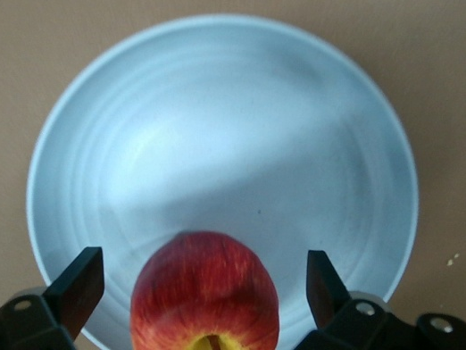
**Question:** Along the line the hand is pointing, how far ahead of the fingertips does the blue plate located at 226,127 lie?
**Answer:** That'd be 32 millimetres.

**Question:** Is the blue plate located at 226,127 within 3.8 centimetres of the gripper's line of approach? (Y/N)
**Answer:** N

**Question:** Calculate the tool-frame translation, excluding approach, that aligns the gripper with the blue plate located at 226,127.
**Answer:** Move the gripper 9 millimetres to the right and 66 millimetres up.

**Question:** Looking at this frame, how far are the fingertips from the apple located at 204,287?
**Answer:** approx 16 millimetres

